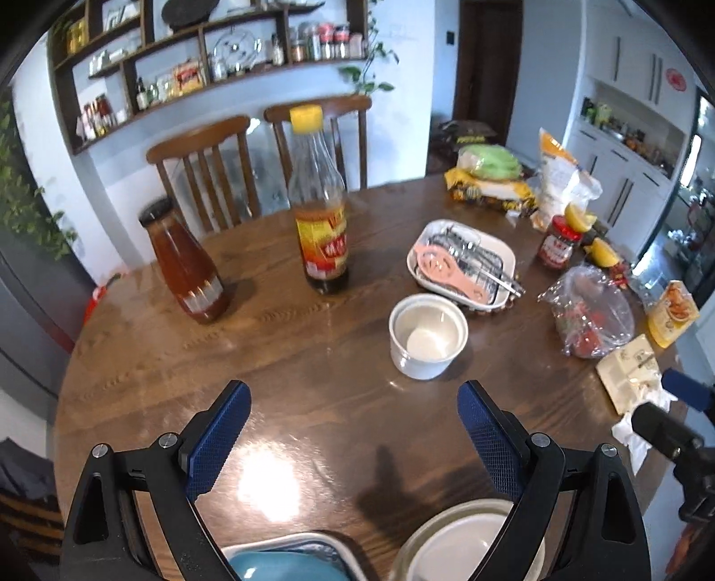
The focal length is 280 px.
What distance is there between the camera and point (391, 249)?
0.447 metres

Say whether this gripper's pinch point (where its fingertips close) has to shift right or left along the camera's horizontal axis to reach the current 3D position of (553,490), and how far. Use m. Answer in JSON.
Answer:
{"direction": "right", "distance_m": 0.050}

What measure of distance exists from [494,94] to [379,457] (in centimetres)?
336.8

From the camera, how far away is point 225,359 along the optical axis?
1.071 ft

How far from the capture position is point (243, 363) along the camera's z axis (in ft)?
1.059

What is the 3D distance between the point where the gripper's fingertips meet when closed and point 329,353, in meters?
0.204

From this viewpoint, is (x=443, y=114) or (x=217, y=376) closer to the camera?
(x=217, y=376)

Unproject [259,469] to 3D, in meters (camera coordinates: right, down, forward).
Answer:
(-0.101, 0.173, 0.242)

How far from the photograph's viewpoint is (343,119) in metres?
1.015

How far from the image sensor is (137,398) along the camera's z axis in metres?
0.284

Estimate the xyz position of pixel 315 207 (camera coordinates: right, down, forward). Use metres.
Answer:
(-0.042, -0.104, 0.275)

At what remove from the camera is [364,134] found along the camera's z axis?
1002 millimetres

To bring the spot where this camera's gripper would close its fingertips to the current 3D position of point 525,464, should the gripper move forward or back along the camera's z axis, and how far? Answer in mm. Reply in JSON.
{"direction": "back", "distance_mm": 72}

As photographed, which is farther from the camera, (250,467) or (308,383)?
(308,383)

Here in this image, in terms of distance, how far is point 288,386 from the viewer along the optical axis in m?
0.305

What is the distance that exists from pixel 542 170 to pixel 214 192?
3.731 ft

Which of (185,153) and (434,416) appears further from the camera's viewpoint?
(185,153)

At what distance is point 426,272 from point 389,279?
0.078 m

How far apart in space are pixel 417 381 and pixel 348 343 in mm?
97

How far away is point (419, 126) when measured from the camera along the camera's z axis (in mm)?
1281

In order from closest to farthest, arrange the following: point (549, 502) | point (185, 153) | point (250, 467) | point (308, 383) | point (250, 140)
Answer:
point (549, 502) → point (250, 467) → point (308, 383) → point (185, 153) → point (250, 140)

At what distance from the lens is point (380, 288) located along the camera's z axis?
0.394 meters

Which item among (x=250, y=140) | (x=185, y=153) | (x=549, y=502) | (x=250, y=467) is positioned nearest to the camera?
(x=549, y=502)

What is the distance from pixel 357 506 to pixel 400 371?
0.162m

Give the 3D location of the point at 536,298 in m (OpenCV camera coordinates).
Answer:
(0.292, -0.012, 0.376)

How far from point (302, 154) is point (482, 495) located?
0.398m

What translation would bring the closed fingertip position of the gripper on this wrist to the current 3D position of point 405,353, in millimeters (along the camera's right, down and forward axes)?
(49, 11, 128)
